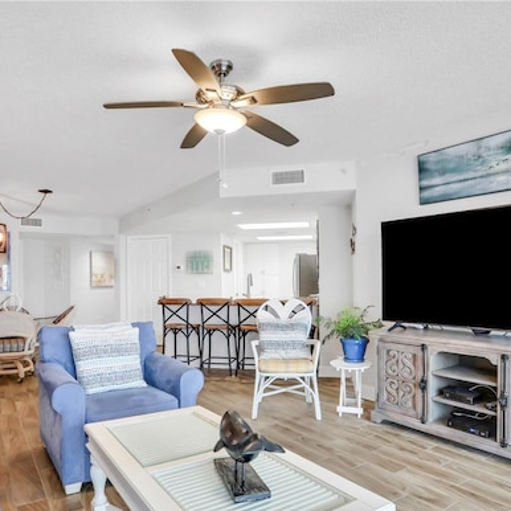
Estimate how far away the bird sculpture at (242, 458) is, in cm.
147.2
